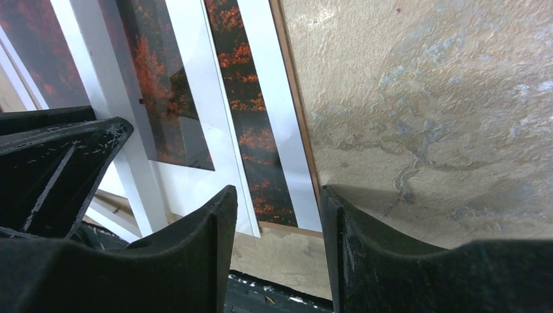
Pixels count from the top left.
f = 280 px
Q1. Please report the distance between the lens and the spot at (x=203, y=125).
A1. Approximately 17.6 cm.

Q2. I'd like to know how much farther the spot at (x=246, y=81) is than the spot at (x=450, y=75) from where the camera is.
A2. Approximately 4.5 cm.

Q3. i need the depth for the spot at (x=29, y=179)
A3. Approximately 14.2 cm.

Q4. Distance from the spot at (x=29, y=179) to the spot at (x=203, y=125)?
A4. Approximately 9.2 cm.

Q5. Relative to the camera, is the spot at (x=152, y=285) nearer than the spot at (x=399, y=122)? Return a boolean.
A5. True

Q6. Distance of the spot at (x=265, y=190) from camera < 37 cm? Return a boolean.
A6. True

